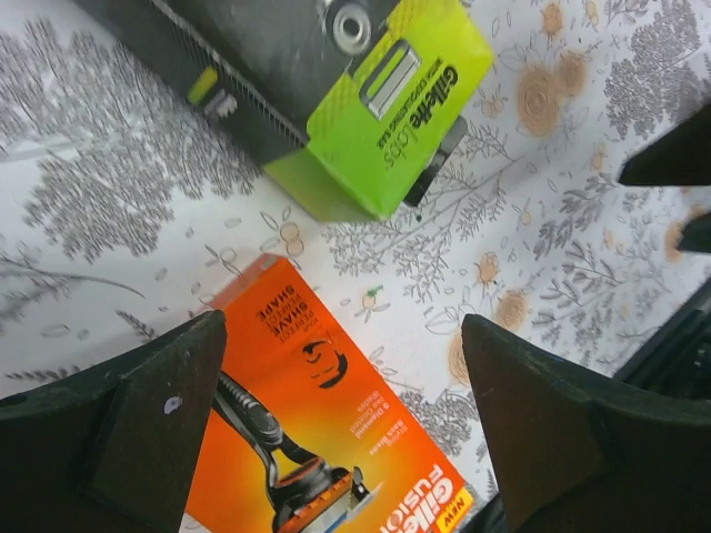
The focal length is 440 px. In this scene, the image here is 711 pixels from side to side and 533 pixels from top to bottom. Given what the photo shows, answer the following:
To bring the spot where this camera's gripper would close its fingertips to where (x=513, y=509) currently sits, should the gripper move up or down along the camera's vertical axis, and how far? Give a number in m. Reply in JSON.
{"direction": "down", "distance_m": 0.039}

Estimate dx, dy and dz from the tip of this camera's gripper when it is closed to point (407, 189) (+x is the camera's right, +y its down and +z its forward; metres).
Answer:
(0.027, -0.052, 0.035)

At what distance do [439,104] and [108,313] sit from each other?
0.550 ft

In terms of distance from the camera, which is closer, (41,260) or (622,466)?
(622,466)

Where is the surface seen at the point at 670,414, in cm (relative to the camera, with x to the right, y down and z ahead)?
(4.9, 2.2, 6.5)

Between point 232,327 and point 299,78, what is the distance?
10.2 centimetres

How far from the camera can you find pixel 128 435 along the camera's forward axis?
0.09m

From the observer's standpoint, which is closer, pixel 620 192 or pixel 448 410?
pixel 448 410

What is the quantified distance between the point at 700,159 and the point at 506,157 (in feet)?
0.34

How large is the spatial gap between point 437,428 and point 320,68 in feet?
0.71

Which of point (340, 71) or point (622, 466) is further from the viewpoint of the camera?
point (340, 71)

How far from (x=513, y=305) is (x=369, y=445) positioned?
5.60 inches

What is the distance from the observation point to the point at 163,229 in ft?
0.62

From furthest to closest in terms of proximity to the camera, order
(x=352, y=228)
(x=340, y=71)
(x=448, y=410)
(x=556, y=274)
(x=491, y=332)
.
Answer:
(x=556, y=274), (x=448, y=410), (x=352, y=228), (x=340, y=71), (x=491, y=332)

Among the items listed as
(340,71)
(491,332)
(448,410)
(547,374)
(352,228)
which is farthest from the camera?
(448,410)

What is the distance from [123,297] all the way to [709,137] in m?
0.27

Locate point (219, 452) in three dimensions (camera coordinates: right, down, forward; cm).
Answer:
(-5.4, 7.7, 18.4)

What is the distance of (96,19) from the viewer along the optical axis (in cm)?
17.1

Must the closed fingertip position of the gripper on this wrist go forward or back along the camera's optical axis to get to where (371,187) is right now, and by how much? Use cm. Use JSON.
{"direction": "forward", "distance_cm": 2.6}

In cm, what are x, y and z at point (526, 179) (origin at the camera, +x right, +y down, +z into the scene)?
(12.0, -6.1, 29.1)

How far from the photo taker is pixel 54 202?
17.0 centimetres

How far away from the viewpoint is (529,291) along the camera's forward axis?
0.30 metres

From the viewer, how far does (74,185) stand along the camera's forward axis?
0.17 meters

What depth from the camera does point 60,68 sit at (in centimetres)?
16.8

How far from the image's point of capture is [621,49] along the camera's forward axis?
0.33 m

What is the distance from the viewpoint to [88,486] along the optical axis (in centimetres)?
7.2

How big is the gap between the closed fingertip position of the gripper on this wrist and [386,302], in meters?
0.10
